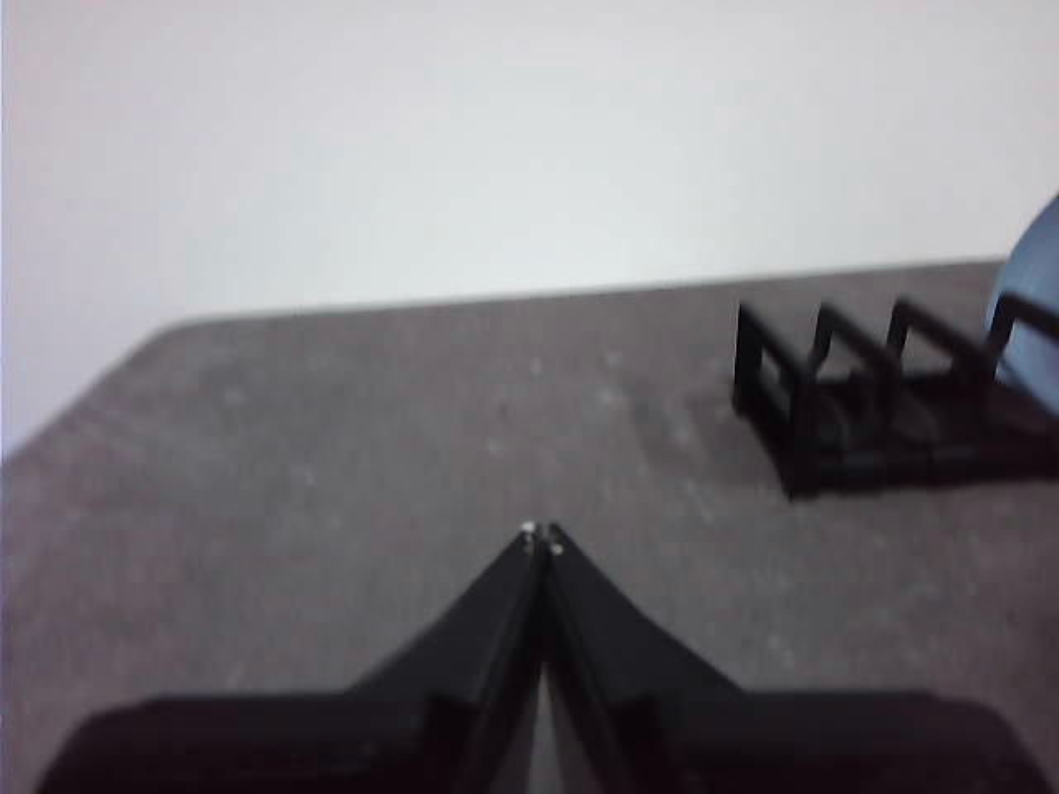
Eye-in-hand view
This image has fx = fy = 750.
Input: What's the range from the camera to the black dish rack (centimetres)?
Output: 42.4 cm.
